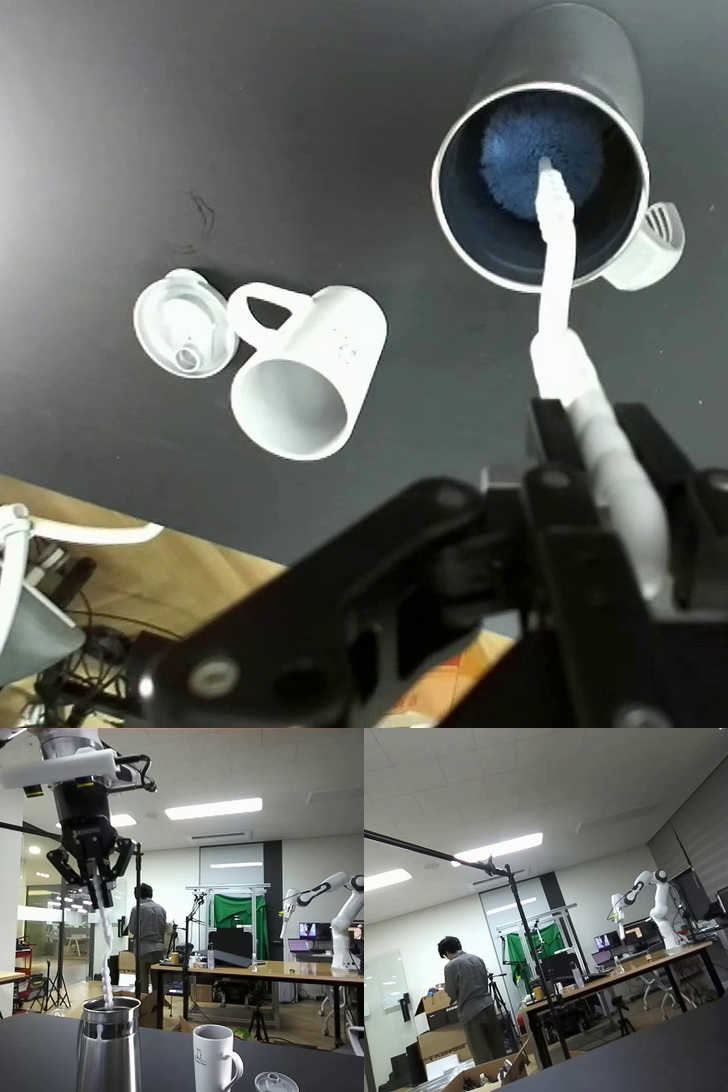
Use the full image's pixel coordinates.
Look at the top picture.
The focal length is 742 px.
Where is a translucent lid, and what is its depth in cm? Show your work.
Location: (186, 323)
Edges: (155, 281), (217, 373)
Span in the image = sqrt((217 - 155)^2 + (373 - 281)^2) = 111 px
Real span ≈ 8.8 cm
Depth = focal length * real span / span in the image = 742 * 8.8 / 111 = 58.8 cm
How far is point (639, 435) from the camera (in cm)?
14.9
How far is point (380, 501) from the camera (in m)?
0.699
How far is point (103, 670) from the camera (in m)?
2.102
